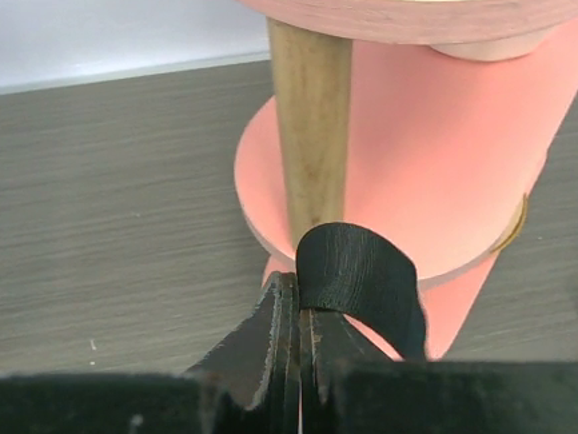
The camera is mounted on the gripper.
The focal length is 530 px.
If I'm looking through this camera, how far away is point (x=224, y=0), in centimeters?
around 66.1 centimeters
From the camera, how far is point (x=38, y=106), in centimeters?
around 66.9 centimeters
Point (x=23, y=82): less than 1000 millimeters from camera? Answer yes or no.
yes
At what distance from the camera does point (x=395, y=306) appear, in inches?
around 5.4 inches
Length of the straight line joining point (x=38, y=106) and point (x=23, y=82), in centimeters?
around 6.5 centimeters
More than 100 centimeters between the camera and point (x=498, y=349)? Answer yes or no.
no
